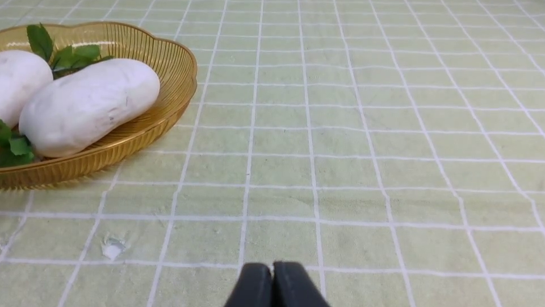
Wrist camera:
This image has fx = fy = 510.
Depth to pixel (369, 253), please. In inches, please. 12.3
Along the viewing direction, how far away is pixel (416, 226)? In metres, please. 0.333
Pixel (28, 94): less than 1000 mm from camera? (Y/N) Y
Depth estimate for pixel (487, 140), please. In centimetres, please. 42.2
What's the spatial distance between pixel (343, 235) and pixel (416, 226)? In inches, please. 1.9
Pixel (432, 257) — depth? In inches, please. 12.2
